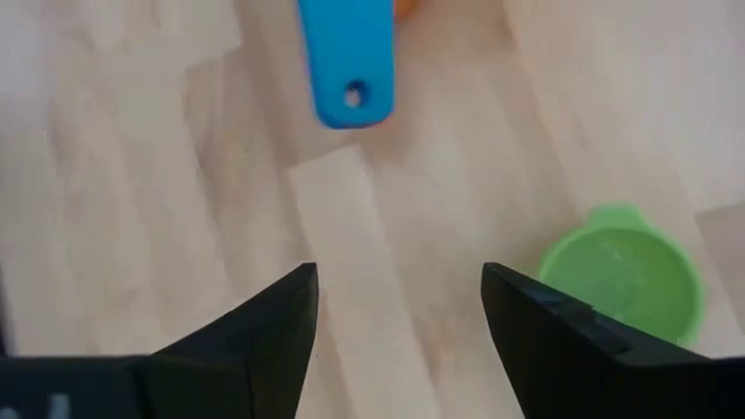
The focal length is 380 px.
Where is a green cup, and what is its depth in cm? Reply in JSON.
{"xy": [630, 279], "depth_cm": 15.2}
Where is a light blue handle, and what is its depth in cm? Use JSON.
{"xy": [347, 70], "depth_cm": 14.6}
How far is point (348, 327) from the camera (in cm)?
19.0
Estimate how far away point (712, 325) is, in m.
0.16
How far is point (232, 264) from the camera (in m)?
0.20
